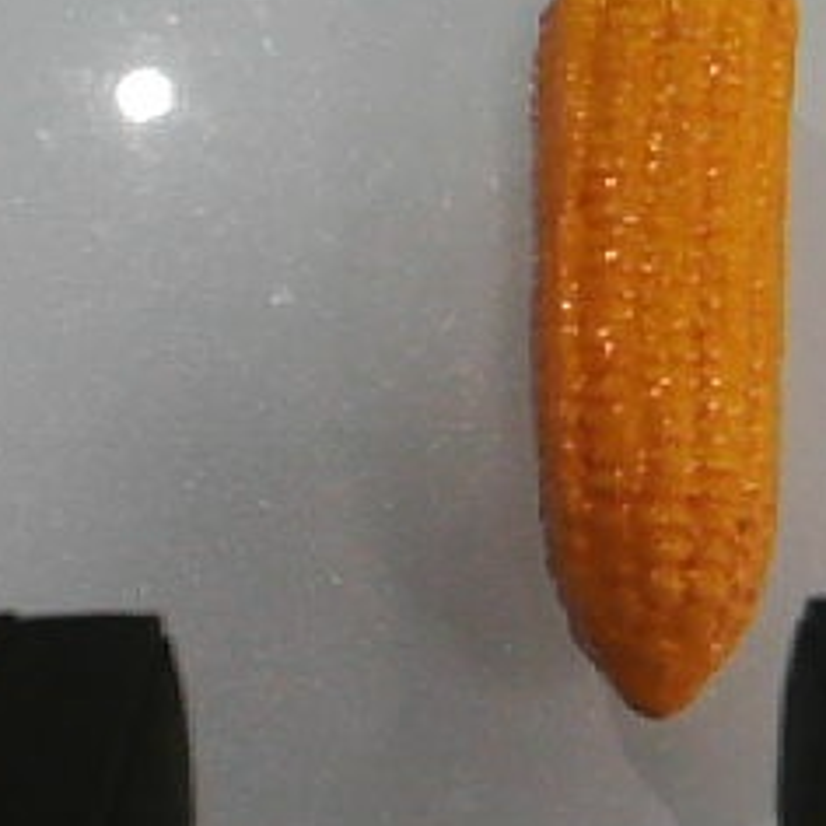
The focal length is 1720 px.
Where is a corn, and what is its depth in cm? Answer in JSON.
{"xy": [666, 355], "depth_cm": 26.4}
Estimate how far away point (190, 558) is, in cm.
30.2
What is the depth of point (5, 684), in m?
0.096
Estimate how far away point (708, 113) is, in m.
0.277
